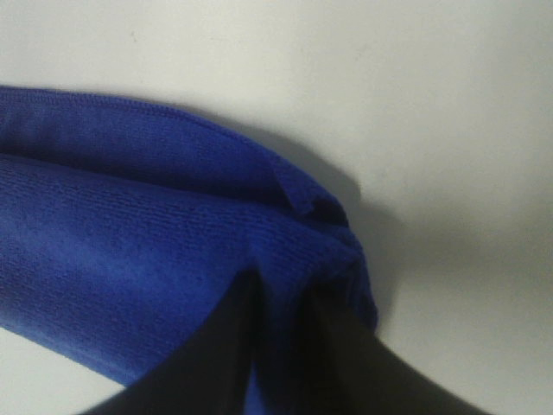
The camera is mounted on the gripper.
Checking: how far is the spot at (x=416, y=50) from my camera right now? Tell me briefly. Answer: Looks like 129 millimetres.
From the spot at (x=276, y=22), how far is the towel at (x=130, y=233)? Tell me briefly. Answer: Roughly 84 millimetres.
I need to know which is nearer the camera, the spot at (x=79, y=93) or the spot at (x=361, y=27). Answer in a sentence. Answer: The spot at (x=361, y=27) is closest.
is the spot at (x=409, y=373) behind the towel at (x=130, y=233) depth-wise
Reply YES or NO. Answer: NO
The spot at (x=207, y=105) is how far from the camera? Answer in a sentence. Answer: The camera is 160 millimetres from the spot at (x=207, y=105).
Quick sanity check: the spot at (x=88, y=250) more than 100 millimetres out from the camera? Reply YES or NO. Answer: YES
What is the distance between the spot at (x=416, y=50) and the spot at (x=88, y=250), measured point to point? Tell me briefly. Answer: Just about 121 millimetres.
